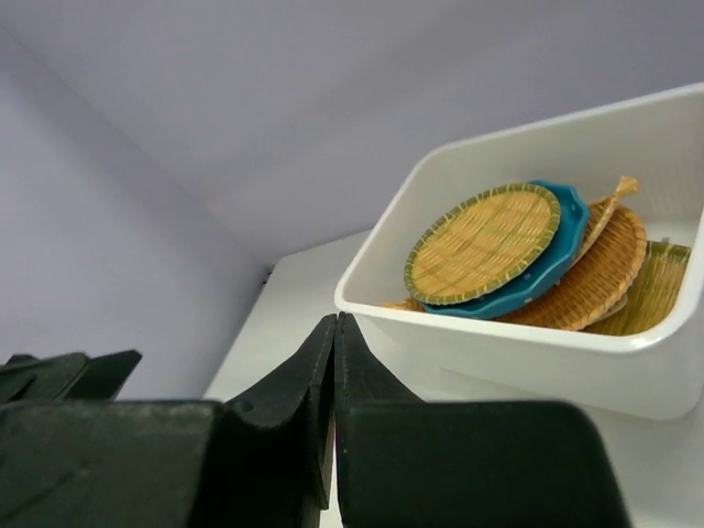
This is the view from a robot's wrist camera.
Do you need to move left to be aligned with the fan-shaped wicker plate at (x=497, y=231)?
A. Yes B. No
B. No
How far is the fan-shaped wicker plate at (x=497, y=231) from where the picture was taken?
A. 1.954m B. 0.945m C. 0.457m
C. 0.457m
How far are you from the teal plate at (x=541, y=275)? Measure from the fingertips.
A. 0.146m B. 0.276m
B. 0.276m
